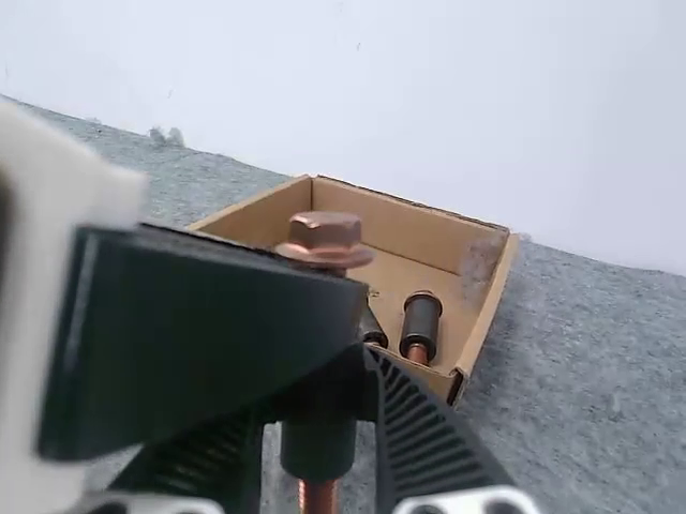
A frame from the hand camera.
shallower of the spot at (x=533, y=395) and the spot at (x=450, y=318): The spot at (x=533, y=395).
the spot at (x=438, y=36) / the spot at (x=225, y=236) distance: 24 cm.
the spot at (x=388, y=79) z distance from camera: 40 cm.
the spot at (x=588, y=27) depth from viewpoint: 34 cm.
